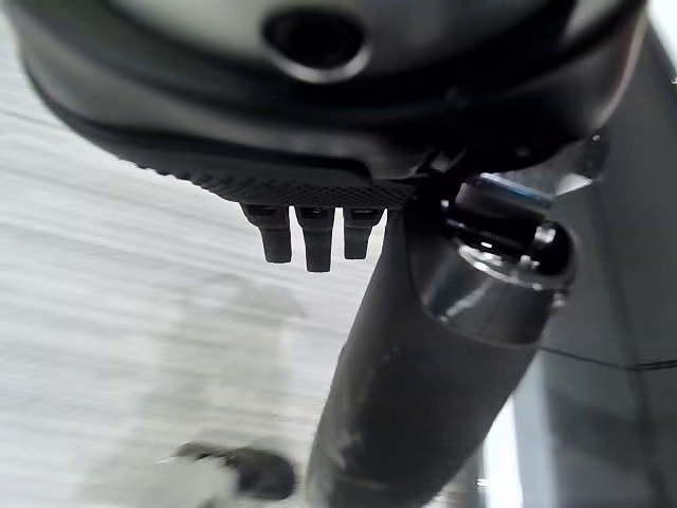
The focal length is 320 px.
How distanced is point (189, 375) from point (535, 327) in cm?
60.4

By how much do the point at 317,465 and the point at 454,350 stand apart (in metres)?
0.069

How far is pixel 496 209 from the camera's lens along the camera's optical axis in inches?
2.54

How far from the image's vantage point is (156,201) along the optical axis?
635 mm

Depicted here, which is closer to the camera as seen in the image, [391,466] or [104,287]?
[391,466]

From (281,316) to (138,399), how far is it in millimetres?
260

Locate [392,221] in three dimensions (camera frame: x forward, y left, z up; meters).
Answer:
(0.077, -0.009, 0.011)

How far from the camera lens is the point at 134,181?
2.082ft

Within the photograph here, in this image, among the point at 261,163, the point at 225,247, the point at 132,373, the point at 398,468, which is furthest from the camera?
the point at 225,247

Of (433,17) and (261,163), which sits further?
(261,163)

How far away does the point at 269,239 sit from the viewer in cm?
15.0

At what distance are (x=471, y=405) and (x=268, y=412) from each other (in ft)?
1.862

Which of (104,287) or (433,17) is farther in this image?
(104,287)

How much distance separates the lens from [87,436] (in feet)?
1.573

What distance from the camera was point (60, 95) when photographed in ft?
0.172

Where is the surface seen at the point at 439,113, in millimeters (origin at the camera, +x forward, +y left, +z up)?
(49, -13, 23)

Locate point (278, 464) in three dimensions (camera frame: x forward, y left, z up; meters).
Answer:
(0.537, 0.125, -0.330)

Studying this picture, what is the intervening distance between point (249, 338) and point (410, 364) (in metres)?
0.574

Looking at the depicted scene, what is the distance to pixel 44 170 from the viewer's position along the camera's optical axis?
59.0cm

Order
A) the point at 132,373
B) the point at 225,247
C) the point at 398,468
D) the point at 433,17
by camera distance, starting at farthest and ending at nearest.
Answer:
the point at 225,247 > the point at 132,373 > the point at 398,468 > the point at 433,17

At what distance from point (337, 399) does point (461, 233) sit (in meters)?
0.061

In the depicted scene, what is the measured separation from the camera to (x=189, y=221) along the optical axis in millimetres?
641

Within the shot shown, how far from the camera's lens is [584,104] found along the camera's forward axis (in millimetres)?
48
